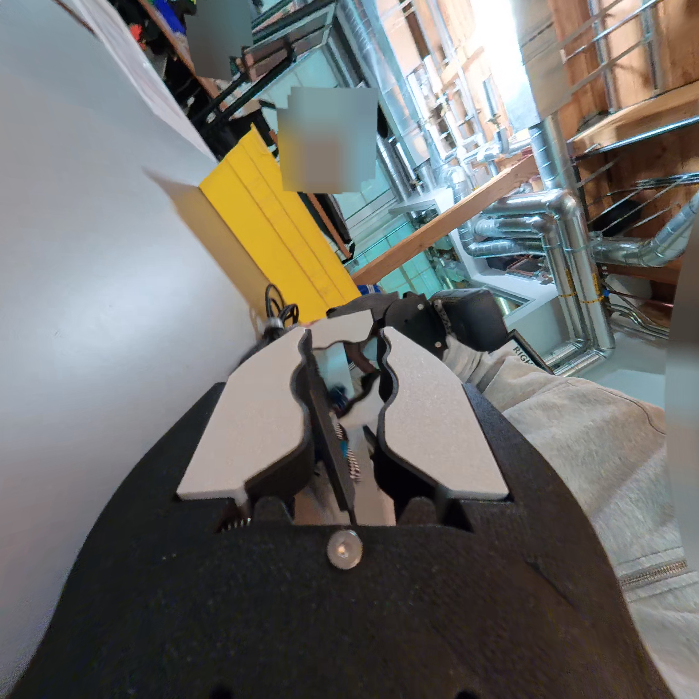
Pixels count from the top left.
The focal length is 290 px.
What's the depth of the hub near <328, 434> in this frame? Tell me briefly.
=> Close to 18.6 cm.
Distance of the beige sleeve near <567, 453> from the lens? Tell me briefly.
=> It's 32.9 cm away.
Who's closer to the camera, the yellow panel near <272, 234> or the spot at pixel <89, 378>? Tell me briefly.
=> Pretty sure it's the spot at pixel <89, 378>.
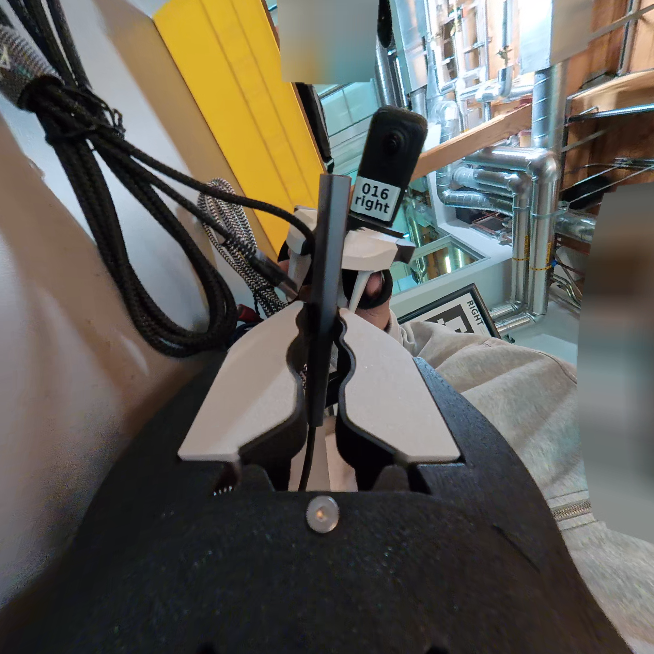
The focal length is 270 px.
What's the depth of the yellow panel near <233, 106> in this frame? Tell me briefly.
=> Close to 29.9 cm.
Distance of the spot at pixel <225, 633> from the lens? Tell me briefly.
=> It's 3.8 cm away.
Who's closer to the camera, the spot at pixel <560, 450> or the slim dark grey adapter bar near <327, 283>? Tell me briefly.
=> Pretty sure it's the slim dark grey adapter bar near <327, 283>.
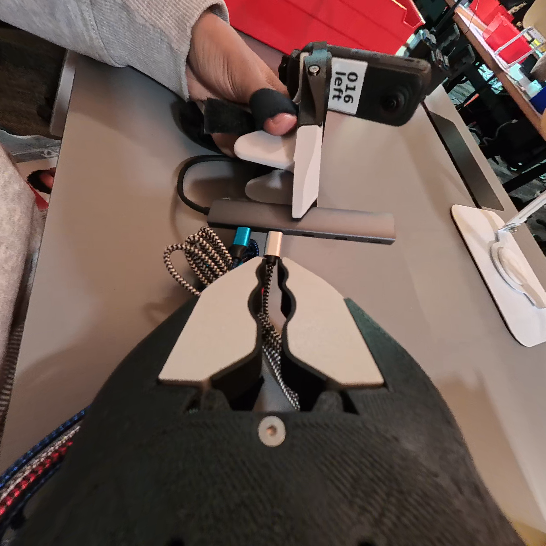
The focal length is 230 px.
What's the depth of the teal plug near <242, 237> in this frame? Tell me briefly.
=> Close to 14.6 cm.
Distance of the grey table near <118, 206> from the lens? Tell me briefly.
=> It's 16.4 cm away.
Who's closer to the camera, the spot at pixel <366, 163> or the hub near <339, 226>? Tell me briefly.
=> Pretty sure it's the hub near <339, 226>.
